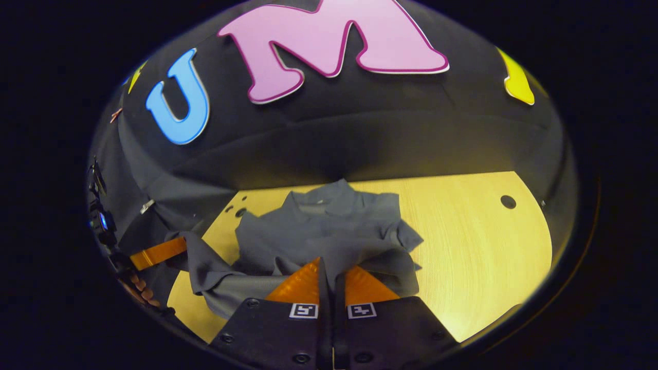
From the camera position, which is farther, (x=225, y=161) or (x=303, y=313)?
(x=225, y=161)

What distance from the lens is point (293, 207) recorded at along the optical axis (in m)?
0.454

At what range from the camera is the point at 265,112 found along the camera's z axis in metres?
0.282

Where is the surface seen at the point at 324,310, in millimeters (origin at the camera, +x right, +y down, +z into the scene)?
(-3, 72, 64)

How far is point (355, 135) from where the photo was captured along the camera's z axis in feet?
1.040

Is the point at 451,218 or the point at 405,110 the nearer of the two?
the point at 405,110

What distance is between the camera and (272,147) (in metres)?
0.372

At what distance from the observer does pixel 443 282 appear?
0.192 metres

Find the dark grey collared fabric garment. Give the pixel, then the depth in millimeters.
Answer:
(329, 226), 367 millimeters

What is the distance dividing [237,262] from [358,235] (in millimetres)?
300

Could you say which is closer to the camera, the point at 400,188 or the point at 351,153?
the point at 351,153

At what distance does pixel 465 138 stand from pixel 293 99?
37.0cm

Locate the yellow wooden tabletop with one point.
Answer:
(478, 246)

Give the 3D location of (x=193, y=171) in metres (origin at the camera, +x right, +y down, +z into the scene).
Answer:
(-0.563, -0.081, 0.500)

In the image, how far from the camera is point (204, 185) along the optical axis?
59.1 centimetres

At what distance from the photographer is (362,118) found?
10.97 inches

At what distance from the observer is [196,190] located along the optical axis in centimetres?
59.4

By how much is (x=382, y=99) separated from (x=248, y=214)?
419 millimetres

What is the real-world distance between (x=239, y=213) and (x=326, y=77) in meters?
0.551
